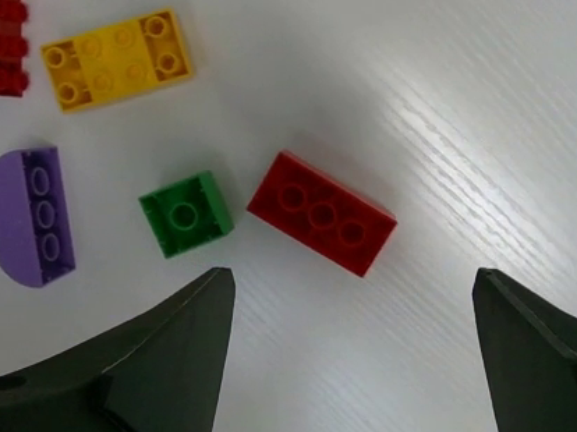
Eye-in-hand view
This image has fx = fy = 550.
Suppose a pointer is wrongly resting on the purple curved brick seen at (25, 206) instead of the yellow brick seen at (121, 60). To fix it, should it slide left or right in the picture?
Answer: right
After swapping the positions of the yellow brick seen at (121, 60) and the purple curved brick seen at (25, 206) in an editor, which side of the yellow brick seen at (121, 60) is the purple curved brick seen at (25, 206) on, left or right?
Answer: right
